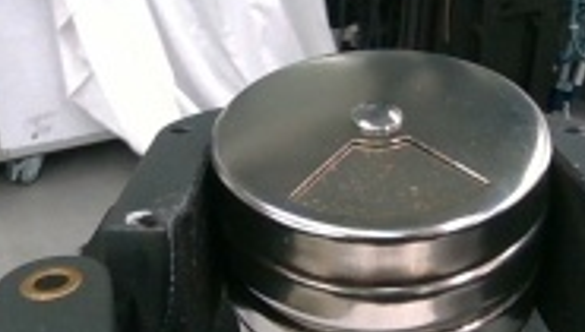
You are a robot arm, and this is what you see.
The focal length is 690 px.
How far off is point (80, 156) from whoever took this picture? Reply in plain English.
The estimated depth of point (80, 156) from the camera is 2.10 meters.

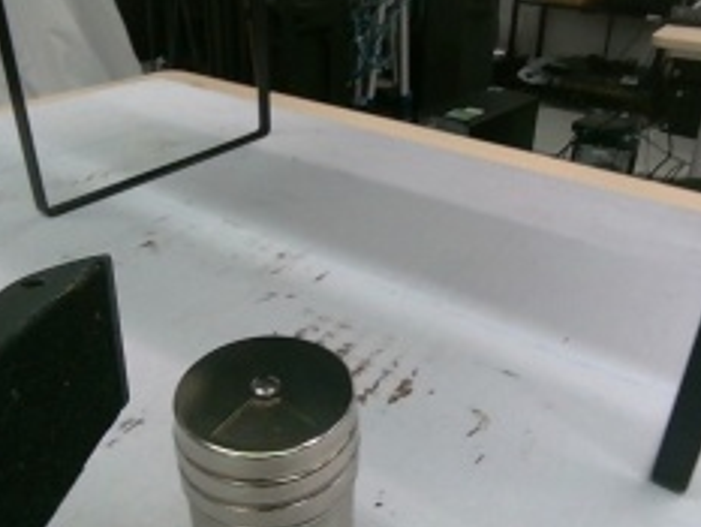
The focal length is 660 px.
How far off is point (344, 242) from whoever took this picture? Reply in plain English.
The estimated depth of point (344, 242) from the camera is 0.38 meters.

